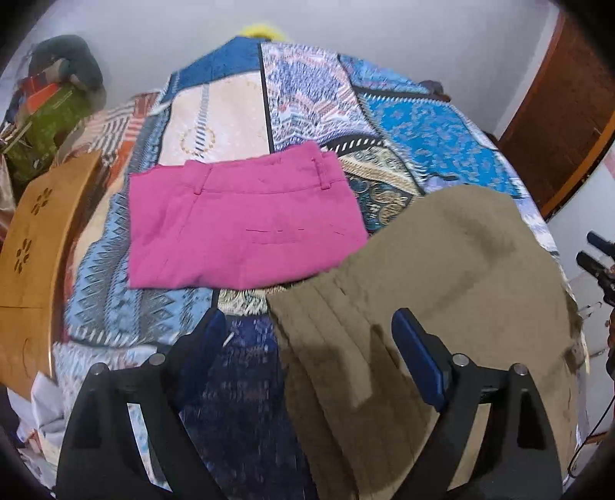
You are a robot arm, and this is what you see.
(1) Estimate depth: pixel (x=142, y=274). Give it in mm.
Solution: 201 millimeters
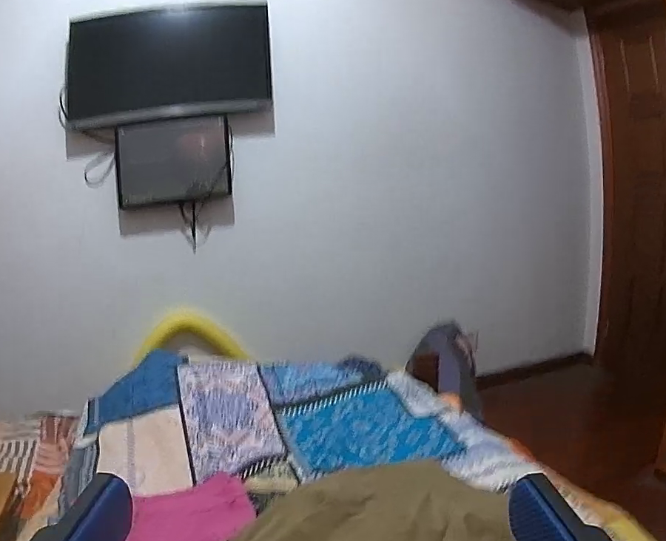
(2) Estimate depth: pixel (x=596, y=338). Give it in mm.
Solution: 2257 millimeters
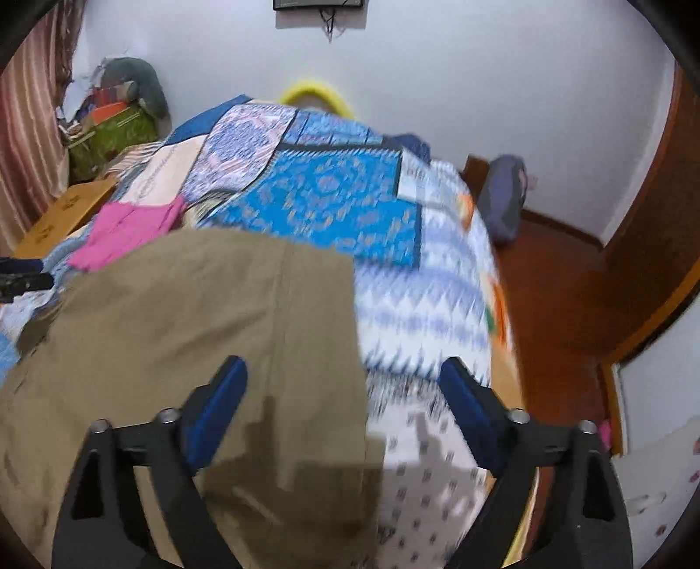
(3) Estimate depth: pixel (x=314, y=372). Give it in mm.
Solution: 174 millimeters
